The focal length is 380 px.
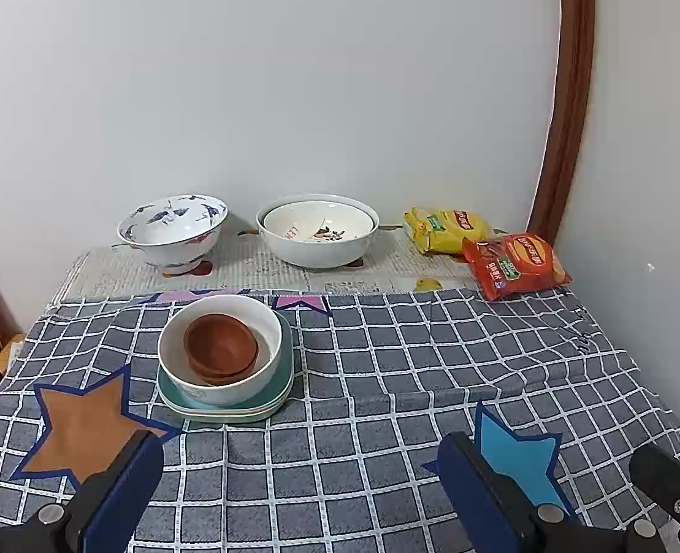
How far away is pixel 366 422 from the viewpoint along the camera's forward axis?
356 mm

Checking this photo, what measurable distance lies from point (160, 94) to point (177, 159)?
0.416 feet

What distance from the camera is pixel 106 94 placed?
509mm

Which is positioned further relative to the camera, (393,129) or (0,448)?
(393,129)

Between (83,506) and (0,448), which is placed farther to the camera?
(0,448)

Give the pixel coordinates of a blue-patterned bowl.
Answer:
(172,235)

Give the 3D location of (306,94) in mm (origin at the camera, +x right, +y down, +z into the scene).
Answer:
(-51, -318, 603)

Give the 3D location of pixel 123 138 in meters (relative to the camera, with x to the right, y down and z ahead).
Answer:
(-0.369, -0.260, 0.558)

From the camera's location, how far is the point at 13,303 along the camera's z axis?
63.2 cm

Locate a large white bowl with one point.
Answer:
(316, 237)

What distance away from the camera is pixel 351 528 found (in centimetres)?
26.4

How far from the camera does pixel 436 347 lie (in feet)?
1.525

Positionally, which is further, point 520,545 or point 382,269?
point 382,269

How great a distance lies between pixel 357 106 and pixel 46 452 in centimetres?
68.6

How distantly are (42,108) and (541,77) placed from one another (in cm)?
97.5

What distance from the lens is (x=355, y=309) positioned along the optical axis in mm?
512

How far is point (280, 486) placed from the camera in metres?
0.293

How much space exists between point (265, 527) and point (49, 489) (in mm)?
219

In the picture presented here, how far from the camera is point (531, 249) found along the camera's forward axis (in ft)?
1.940
